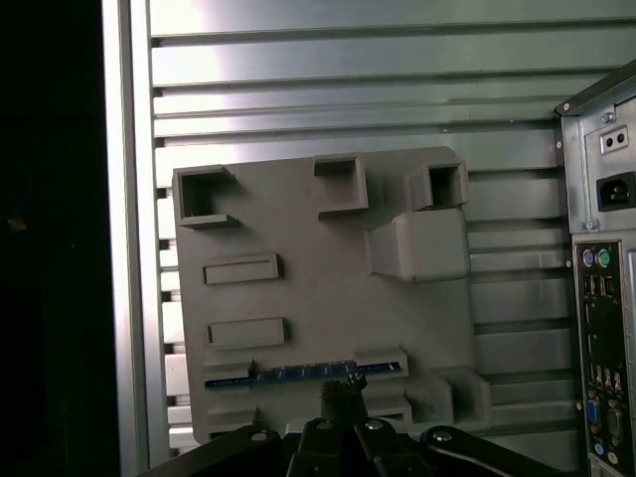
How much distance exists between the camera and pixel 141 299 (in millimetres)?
303

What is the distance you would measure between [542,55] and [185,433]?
0.41 meters

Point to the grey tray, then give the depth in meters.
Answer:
[318,249], 0.295 meters

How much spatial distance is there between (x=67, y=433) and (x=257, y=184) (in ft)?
3.66

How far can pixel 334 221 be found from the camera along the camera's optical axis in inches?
11.64

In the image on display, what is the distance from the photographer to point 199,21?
307 mm

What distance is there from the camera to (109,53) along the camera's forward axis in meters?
0.30

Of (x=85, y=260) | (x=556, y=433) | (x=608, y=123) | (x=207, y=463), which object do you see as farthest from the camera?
(x=85, y=260)

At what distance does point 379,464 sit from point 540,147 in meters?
0.30

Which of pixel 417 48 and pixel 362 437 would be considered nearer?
pixel 362 437

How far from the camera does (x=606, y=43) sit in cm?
31.4

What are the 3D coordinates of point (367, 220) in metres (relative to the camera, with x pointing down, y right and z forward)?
(-0.018, 0.038, 0.297)

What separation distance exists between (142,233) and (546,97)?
33.5 cm

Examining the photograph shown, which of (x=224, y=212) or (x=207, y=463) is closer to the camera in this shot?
(x=207, y=463)

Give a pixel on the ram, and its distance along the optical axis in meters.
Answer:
(299,372), 0.279 meters

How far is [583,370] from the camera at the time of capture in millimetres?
289

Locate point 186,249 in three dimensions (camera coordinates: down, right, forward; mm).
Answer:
(5, -98, 295)

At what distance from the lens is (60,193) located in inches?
42.37

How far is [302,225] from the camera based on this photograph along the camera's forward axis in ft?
0.97
